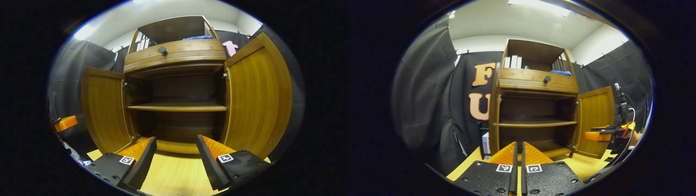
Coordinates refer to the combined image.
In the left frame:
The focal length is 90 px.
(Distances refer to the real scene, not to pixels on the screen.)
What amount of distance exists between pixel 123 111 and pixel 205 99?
666 millimetres

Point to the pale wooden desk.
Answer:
(174, 174)

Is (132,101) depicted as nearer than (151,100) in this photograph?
Yes

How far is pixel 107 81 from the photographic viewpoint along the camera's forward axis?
1.139 feet

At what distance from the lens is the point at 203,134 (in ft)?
2.13

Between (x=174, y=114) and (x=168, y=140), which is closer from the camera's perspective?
(x=168, y=140)

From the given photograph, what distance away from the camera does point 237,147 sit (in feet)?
0.66

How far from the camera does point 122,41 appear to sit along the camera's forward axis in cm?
118.2

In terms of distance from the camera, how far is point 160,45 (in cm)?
39.7

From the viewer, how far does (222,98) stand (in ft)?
1.37

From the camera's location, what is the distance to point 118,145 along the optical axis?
375 mm

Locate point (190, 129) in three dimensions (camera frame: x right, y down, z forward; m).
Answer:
(0.146, 0.315, 0.769)

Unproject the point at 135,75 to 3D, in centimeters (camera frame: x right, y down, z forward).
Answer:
(-26.0, -18.4, 51.5)

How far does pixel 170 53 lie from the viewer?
15.08 inches

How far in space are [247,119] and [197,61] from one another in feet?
1.11

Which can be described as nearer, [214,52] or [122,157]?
[122,157]

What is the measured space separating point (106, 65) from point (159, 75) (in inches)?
49.65

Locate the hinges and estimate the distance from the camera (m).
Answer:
[125,85], 0.468 m

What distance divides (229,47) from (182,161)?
1354 millimetres
